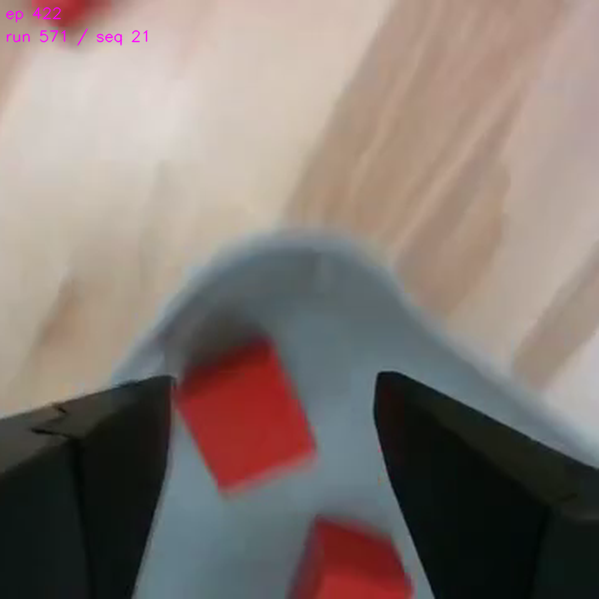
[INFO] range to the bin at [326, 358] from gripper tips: 7.0 cm
